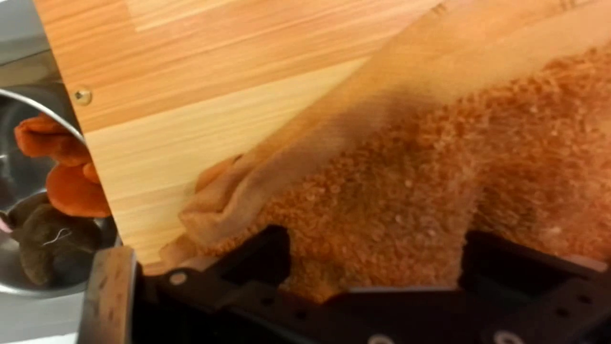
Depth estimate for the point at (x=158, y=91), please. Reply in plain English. The camera's distance to the point at (x=158, y=91) comes out to 131mm.
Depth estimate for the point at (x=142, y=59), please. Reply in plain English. The camera's distance to the point at (x=142, y=59) comes out to 129mm.
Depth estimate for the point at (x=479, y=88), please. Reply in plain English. The camera's distance to the point at (x=479, y=88) comes out to 108mm.
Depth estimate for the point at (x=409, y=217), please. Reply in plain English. The camera's distance to the point at (x=409, y=217) comes out to 123mm.
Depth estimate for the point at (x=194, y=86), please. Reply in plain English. The camera's distance to the point at (x=194, y=86) comes out to 128mm.
